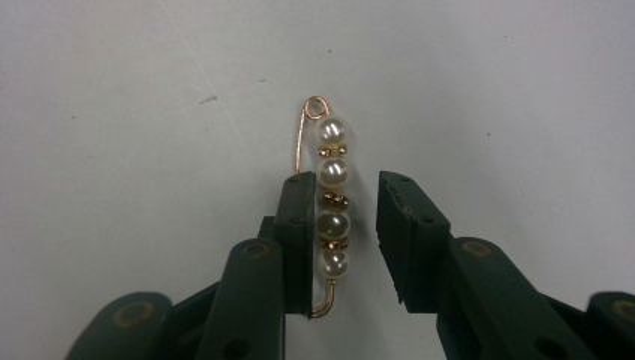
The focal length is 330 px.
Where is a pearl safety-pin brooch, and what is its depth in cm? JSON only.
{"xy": [334, 221], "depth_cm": 9.2}
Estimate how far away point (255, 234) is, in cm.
11.3
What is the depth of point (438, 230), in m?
0.066
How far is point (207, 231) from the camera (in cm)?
11.1
